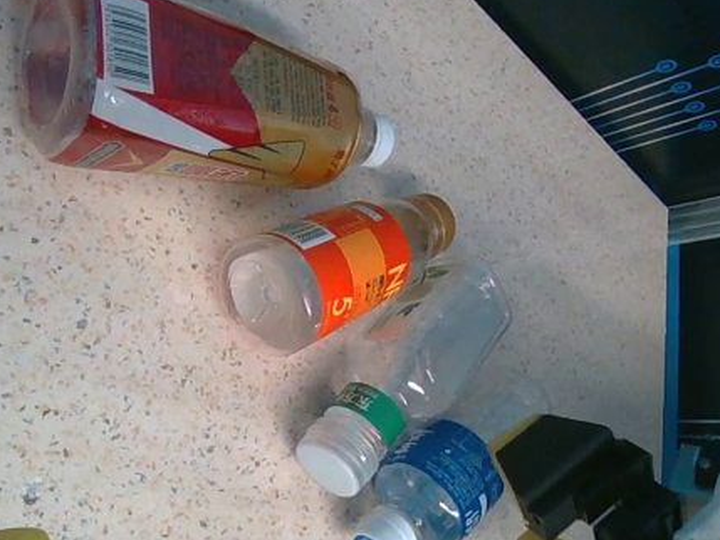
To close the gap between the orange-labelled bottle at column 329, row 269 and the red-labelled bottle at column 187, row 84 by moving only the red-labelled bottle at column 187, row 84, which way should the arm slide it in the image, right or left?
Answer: right
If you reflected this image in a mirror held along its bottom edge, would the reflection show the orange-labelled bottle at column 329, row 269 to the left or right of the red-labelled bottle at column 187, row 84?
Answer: right
